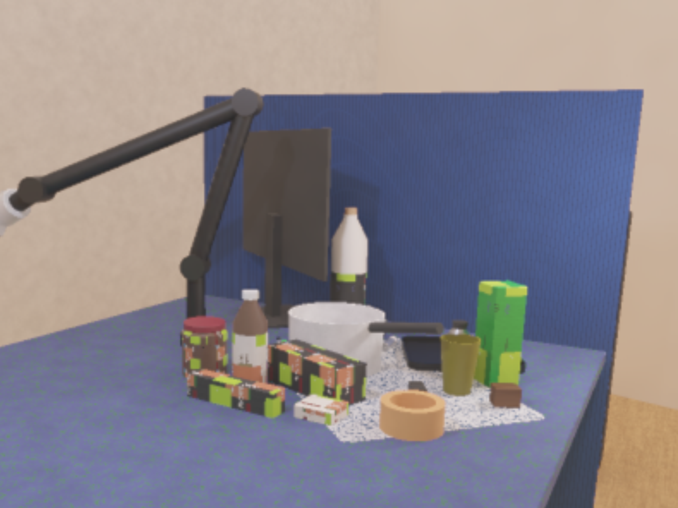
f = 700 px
From the viewpoint of this photo, the cup seen at (459, 362) is 129 cm away.
The camera depth at point (215, 146) is 214 cm.
Measured from the camera, the bottle seen at (349, 261) is 170 cm away.
Along the camera's viewing axis, the box seen at (321, 409) is 115 cm out.
The depth of point (335, 272) is 172 cm.
The range offset of point (352, 320) beyond point (340, 404) is 37 cm.
In this image, the depth of point (491, 399) is roughly 127 cm.
Measured in 3D, the distance from point (352, 320) to the bottle seen at (349, 261) is 20 cm.
